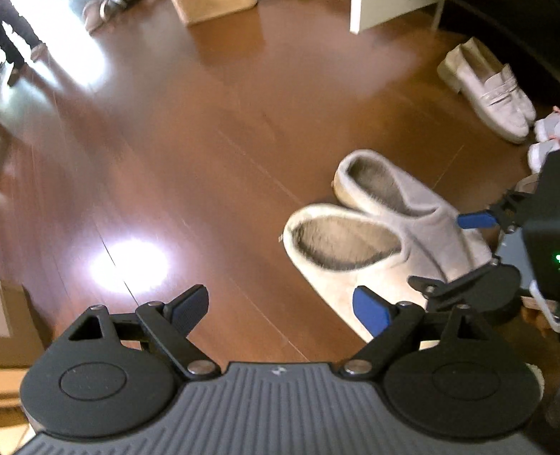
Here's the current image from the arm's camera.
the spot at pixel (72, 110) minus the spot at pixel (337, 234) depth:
25cm.
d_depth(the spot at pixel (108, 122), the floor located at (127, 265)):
12cm.
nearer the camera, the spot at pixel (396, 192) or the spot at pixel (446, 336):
The spot at pixel (446, 336).
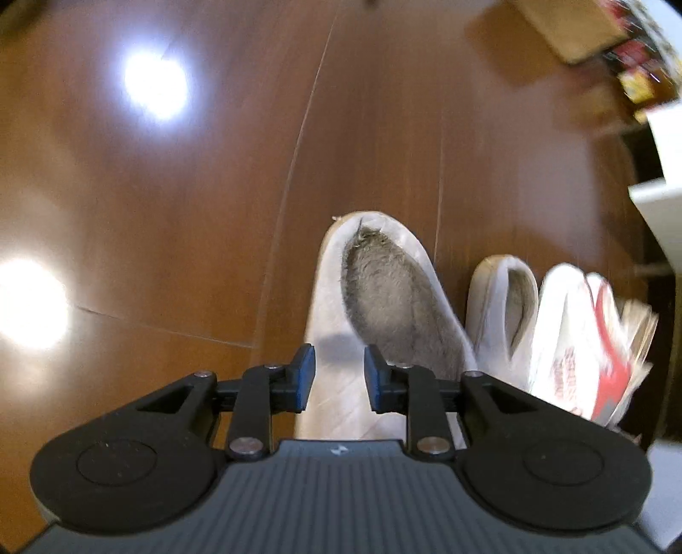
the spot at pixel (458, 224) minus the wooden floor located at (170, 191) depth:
9cm.
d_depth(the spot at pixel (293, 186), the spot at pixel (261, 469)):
17cm.
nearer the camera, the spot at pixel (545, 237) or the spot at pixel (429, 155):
The spot at pixel (429, 155).
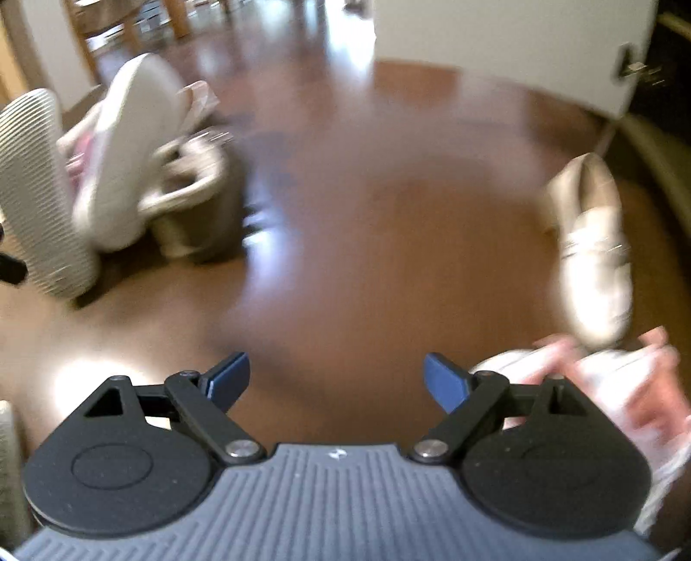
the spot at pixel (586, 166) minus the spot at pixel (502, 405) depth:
18cm.
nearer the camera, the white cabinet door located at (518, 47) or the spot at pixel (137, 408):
The spot at pixel (137, 408).
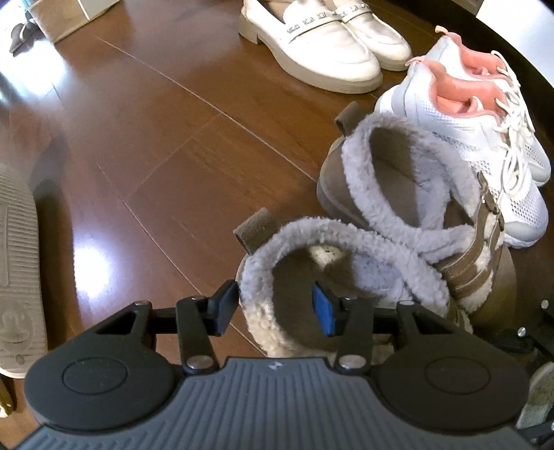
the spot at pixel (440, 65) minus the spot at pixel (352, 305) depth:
7cm.
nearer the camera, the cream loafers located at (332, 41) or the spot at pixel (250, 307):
The spot at pixel (250, 307).
